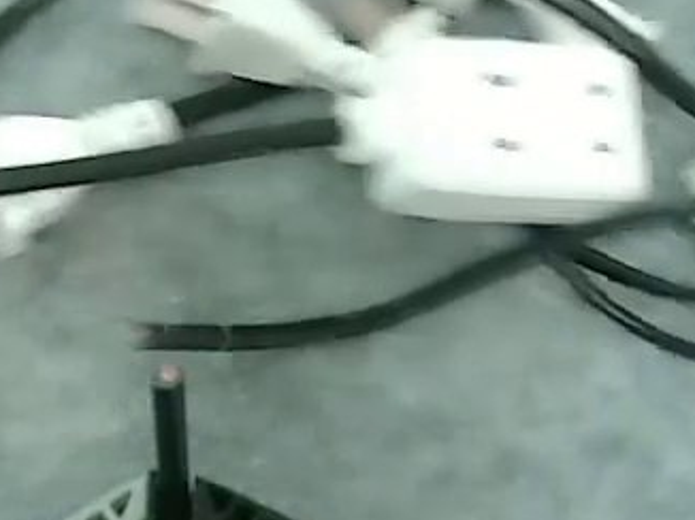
The white outlet block @ (476, 128) is approximately 32 mm in width.
The distance from the camera to the white outlet block @ (476, 128) is 171 mm.
